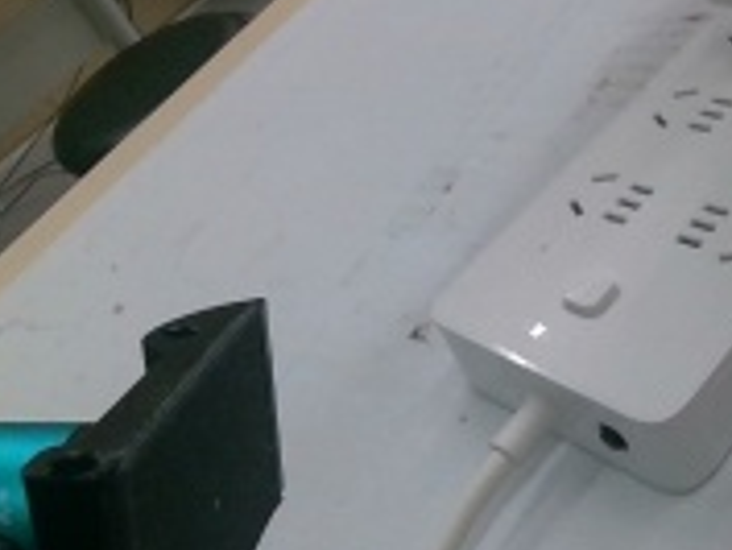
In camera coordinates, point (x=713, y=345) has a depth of twenty centimetres.
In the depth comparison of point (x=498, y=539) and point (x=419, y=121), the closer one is point (x=498, y=539).
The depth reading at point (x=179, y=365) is nine centimetres.
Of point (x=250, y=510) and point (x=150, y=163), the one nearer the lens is point (x=250, y=510).
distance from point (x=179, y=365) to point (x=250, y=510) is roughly two centimetres
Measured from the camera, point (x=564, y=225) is twenty-six centimetres away.
